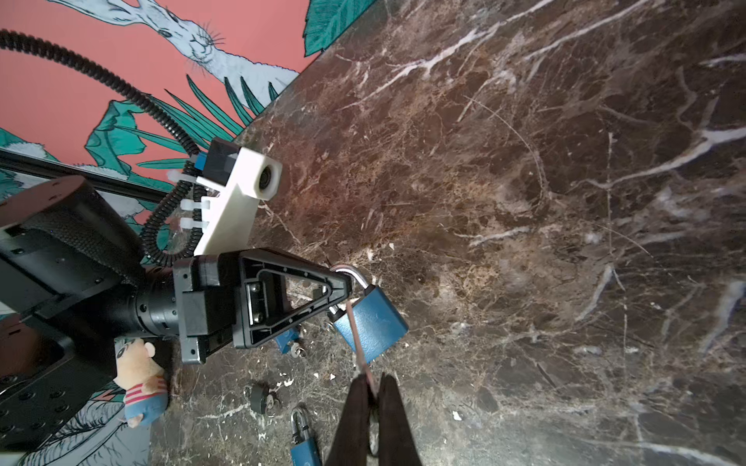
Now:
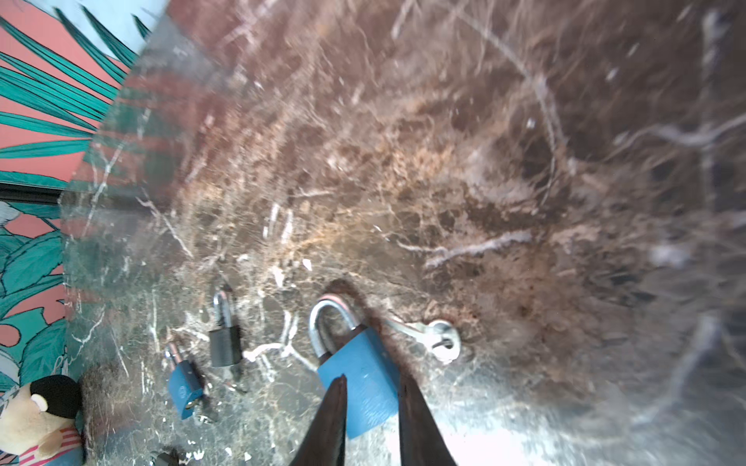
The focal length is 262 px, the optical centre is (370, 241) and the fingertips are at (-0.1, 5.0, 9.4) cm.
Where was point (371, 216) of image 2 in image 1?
[437, 217]
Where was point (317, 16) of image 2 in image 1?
[411, 103]
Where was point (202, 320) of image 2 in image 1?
[303, 285]
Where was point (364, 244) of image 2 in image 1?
[431, 233]
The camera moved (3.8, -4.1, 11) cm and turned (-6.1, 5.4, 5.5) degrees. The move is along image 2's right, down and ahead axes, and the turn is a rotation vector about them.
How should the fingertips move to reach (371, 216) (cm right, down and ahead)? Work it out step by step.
Match in image 1: (437, 217)
Lens distortion: small
Corrected for the turn = (437, 217) rotated by (6.1, -5.4, -5.5) degrees = (408, 184)
Parallax in x = 408 - 371 = 37 px
Pixels from centre = 408 - 370 = 38 px
Depth = (focal length * move right - pixels from centre * move ahead) / parallax = (262 * 3.8 - 38 * 11) / 37 = (995.6 - 418) / 37 = 577.6 / 37 = 15.6 cm
Right of the camera = (x - centre x) * depth / focal length = (371 - 370) * 15.6 / 262 = 0.1 cm
Down from the camera = (y - centre y) * depth / focal length = (216 - 241) * 15.6 / 262 = -1.5 cm
Offset = (right, down, depth) - fingertips = (0.1, -1.5, 15.6) - (-0.1, 5.0, 9.4) = (0.2, -6.5, 6.2) cm
Between the fingers? no
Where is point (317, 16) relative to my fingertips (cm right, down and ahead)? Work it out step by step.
Match in image 1: (411, 103)
Lens distortion: small
Corrected for the turn = (411, 103) rotated by (6.1, -5.4, -5.5) degrees = (372, 64)
Parallax in x = 372 - 317 = 55 px
Pixels from centre = 372 - 370 = 2 px
Depth = (focal length * move right - pixels from centre * move ahead) / parallax = (262 * 3.8 - 2 * 11) / 55 = (995.6 - 22) / 55 = 973.6 / 55 = 17.7 cm
Right of the camera ~ -3.6 cm
Down from the camera ~ -14.3 cm
Offset = (right, down, depth) - fingertips = (-3.6, -14.3, 17.7) - (-0.1, 5.0, 9.4) = (-3.5, -19.3, 8.3) cm
Between the fingers? no
